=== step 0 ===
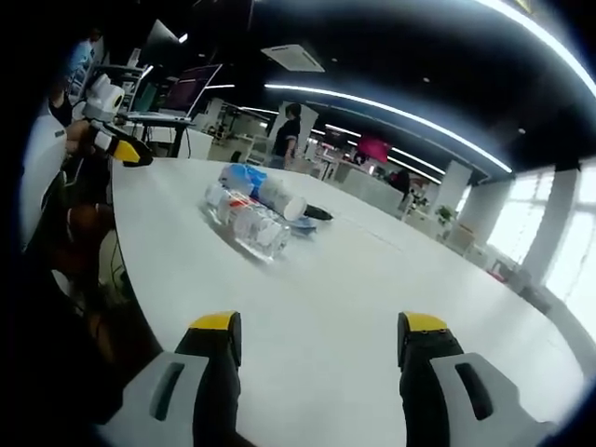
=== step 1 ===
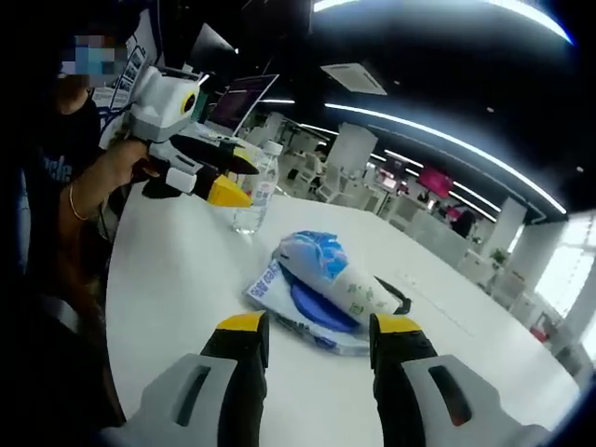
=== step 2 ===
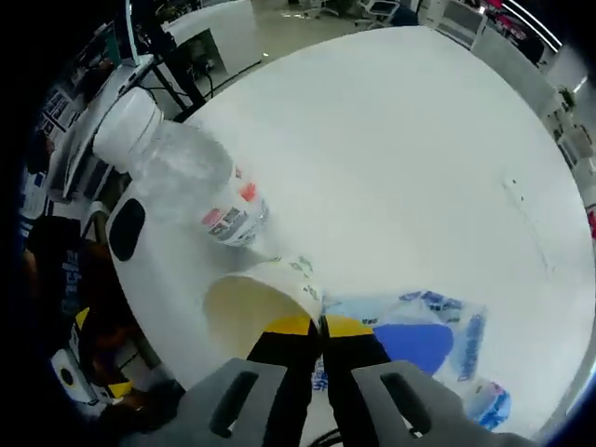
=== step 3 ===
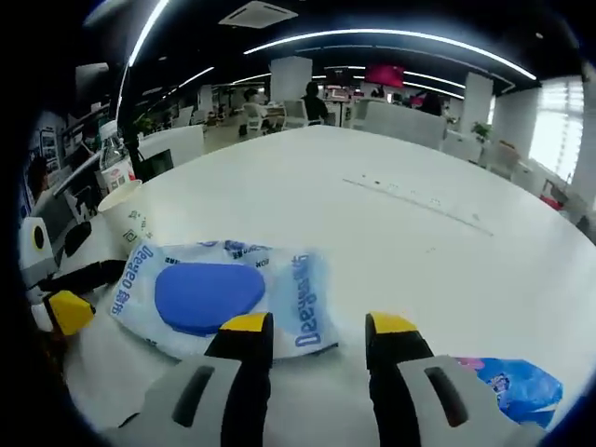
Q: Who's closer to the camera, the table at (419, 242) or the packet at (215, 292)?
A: the packet
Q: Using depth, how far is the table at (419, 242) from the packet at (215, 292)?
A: 22.4 centimetres
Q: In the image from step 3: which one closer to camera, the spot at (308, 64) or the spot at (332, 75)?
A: the spot at (332, 75)
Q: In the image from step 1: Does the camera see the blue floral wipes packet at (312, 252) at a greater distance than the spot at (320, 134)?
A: no
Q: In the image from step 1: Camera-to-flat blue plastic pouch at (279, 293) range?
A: 24.4 centimetres
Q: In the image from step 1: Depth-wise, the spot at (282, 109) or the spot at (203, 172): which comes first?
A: the spot at (203, 172)
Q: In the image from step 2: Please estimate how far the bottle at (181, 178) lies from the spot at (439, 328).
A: 25.4 centimetres
